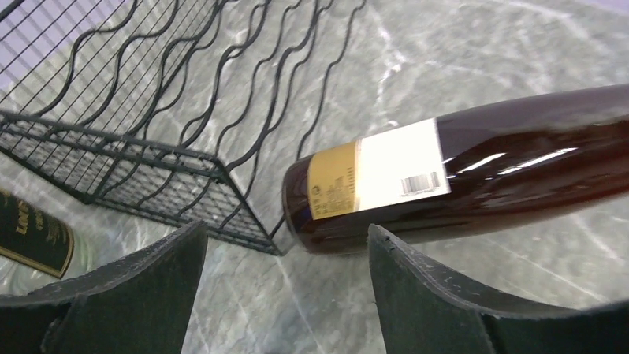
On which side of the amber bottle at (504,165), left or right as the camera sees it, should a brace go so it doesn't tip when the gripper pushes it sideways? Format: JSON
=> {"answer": "right"}
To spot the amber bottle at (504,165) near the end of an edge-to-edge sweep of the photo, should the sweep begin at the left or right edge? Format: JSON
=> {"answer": "left"}
